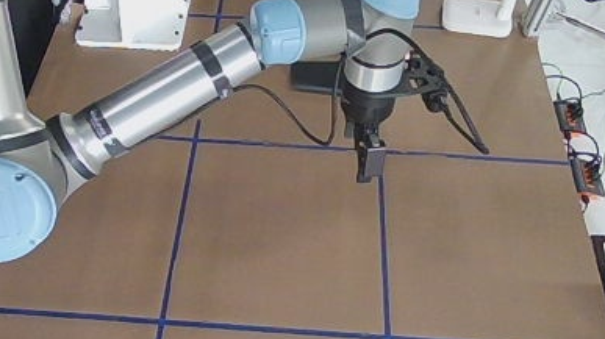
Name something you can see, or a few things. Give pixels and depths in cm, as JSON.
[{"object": "orange black connector block", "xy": [583, 150], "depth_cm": 135.2}, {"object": "aluminium frame post", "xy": [532, 24], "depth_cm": 141.1}, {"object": "white desk lamp", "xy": [480, 16], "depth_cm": 144.8}]
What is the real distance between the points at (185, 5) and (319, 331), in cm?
88.8
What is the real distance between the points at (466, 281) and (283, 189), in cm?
39.1
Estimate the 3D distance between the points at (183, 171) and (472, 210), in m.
0.595
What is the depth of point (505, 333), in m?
1.011
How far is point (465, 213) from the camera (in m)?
1.150
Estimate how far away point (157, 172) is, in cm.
120.4
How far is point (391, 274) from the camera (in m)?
1.075
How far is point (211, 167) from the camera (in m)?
1.215
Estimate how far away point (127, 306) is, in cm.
103.7
